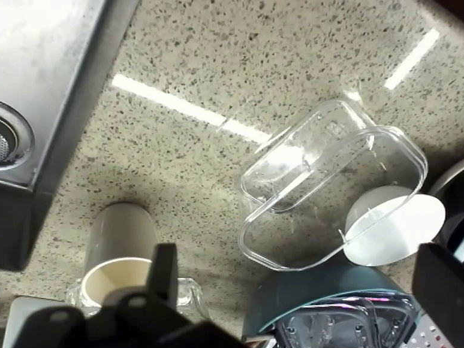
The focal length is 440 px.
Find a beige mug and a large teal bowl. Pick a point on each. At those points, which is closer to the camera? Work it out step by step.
Beige mug: pixel (120, 245), depth ≈ 43.4 cm
Large teal bowl: pixel (285, 287), depth ≈ 57.8 cm
Compare the depths: 43.4 < 57.8
Closer: beige mug
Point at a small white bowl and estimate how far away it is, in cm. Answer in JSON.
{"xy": [394, 231], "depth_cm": 51.7}
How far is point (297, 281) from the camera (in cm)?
57.9
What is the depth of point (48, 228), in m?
0.499
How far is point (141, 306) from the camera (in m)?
0.114
